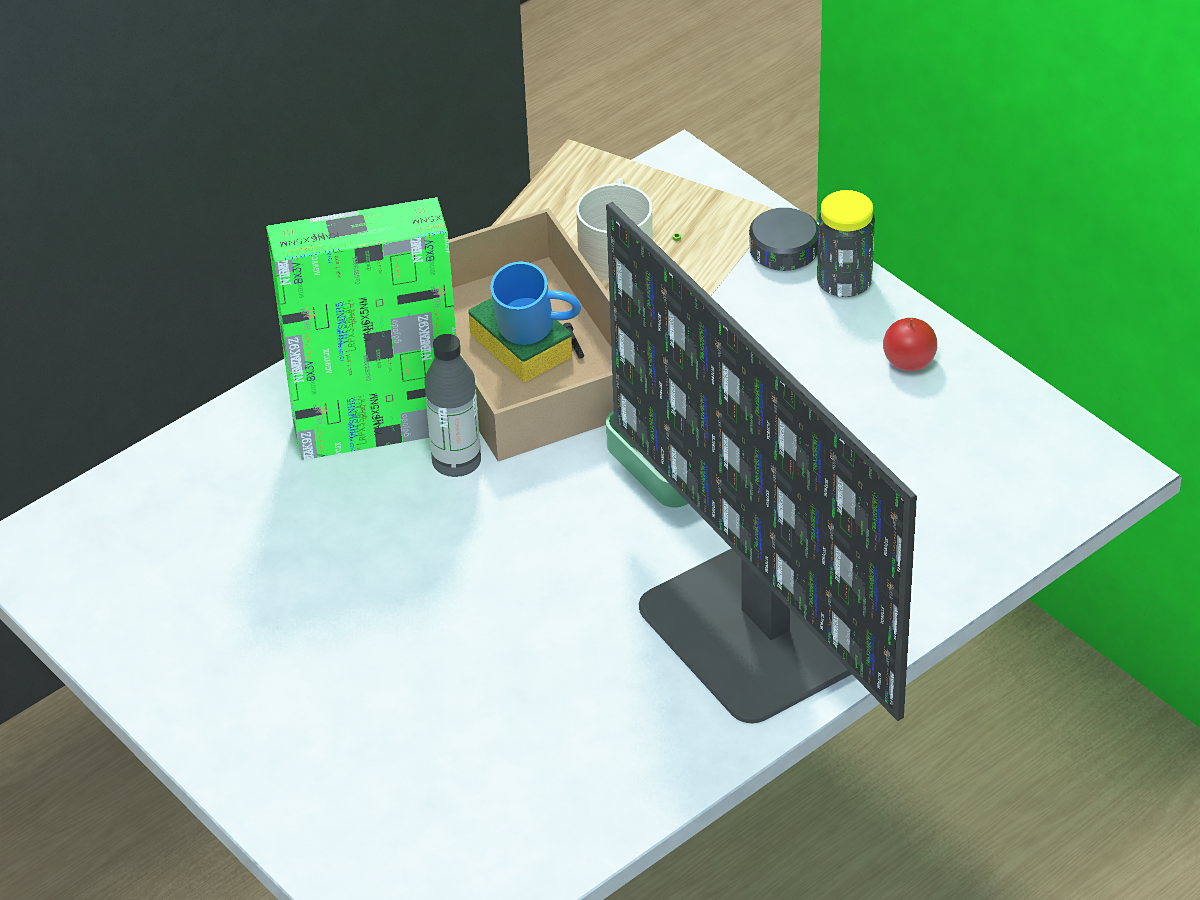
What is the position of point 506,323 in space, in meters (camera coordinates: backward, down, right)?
(-3.635, -0.146, -0.108)

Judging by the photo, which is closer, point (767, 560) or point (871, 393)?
point (767, 560)

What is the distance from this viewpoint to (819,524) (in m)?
3.131

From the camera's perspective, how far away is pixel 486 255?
379.5cm

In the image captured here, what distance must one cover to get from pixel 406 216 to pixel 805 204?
1.664 meters

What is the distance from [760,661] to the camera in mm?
3357

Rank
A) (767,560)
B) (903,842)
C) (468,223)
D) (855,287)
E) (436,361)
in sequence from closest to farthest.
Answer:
(767,560) → (436,361) → (855,287) → (903,842) → (468,223)

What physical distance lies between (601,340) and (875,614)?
74.1cm

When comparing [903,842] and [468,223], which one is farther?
[468,223]

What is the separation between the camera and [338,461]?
3.606 metres

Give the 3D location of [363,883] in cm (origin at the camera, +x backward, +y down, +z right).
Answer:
(-317.5, 43.7, -23.8)

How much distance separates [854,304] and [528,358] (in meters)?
0.408

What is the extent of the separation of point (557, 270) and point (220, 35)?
508 millimetres

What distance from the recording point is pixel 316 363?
11.515 ft

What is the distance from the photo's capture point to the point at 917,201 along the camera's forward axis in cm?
413.6

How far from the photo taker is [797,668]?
10.987 feet

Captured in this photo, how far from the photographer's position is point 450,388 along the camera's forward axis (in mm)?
3490

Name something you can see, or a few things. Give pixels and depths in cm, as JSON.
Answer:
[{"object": "box", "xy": [361, 322], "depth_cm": 348.3}, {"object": "can", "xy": [783, 239], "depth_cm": 380.2}]
